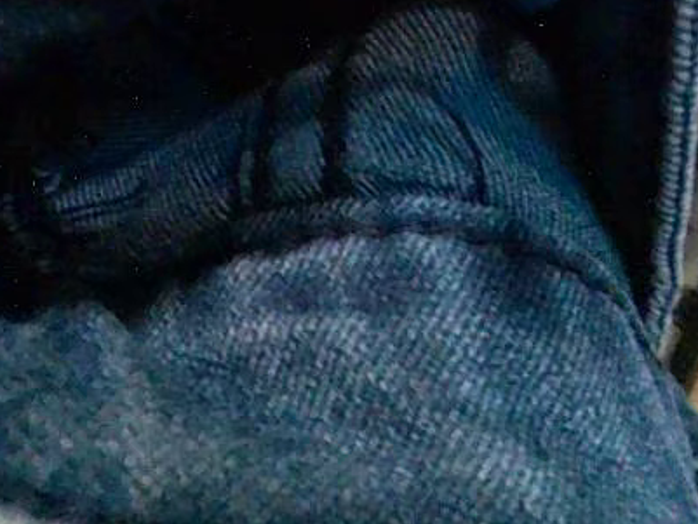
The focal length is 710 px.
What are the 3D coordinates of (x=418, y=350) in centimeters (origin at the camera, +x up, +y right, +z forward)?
(-0.7, 0.5, 5.6)

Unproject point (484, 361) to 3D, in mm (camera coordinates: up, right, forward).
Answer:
(-8, 11, 57)

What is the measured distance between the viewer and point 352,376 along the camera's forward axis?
0.185ft

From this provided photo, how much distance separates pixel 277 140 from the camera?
0.065 m

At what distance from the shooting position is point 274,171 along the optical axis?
0.064 meters

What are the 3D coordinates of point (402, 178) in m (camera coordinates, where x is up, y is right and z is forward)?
(0.007, 0.005, 0.061)

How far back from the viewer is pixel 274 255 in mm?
62

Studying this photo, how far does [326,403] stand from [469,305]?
1.4 centimetres

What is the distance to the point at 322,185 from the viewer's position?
0.062 metres

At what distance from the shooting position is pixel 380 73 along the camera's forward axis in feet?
0.214

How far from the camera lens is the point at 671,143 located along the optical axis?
6.7 centimetres

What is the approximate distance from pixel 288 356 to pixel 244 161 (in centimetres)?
1.9

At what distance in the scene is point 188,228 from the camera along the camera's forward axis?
0.065m

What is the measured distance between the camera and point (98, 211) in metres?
0.069
